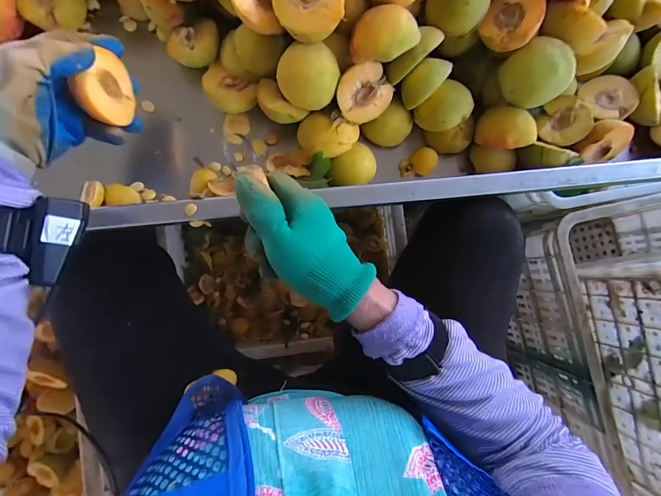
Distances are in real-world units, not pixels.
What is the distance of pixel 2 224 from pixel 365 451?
30.5cm

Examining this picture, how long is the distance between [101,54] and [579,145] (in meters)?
0.471

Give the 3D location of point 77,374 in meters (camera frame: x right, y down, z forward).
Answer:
(-0.288, 0.144, 0.398)

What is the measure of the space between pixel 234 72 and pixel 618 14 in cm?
40.4

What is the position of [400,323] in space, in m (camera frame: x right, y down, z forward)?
(0.052, 0.056, 0.256)

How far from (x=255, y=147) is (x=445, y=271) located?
0.851ft

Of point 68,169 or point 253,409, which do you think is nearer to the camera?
point 253,409

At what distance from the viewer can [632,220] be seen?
27.04 inches

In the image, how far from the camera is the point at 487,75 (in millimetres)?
373

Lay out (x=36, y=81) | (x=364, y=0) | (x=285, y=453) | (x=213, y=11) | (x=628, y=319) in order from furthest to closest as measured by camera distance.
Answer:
1. (x=628, y=319)
2. (x=213, y=11)
3. (x=364, y=0)
4. (x=36, y=81)
5. (x=285, y=453)

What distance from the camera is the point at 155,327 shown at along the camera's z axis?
1.570 ft

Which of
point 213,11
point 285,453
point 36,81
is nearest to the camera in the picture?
point 285,453

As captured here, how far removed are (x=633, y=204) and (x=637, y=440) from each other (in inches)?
13.54

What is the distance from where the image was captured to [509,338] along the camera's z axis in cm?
72.5

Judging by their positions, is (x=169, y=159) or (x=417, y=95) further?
(x=169, y=159)

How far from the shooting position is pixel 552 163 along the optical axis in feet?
1.182

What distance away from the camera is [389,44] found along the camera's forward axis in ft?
0.981

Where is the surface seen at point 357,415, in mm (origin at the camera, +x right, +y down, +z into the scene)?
(21, 128, 264)

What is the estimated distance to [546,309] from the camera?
1.955ft

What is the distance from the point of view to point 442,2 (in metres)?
0.322

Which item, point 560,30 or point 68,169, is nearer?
point 560,30

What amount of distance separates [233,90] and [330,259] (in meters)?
0.232

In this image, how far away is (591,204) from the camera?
52.8 centimetres
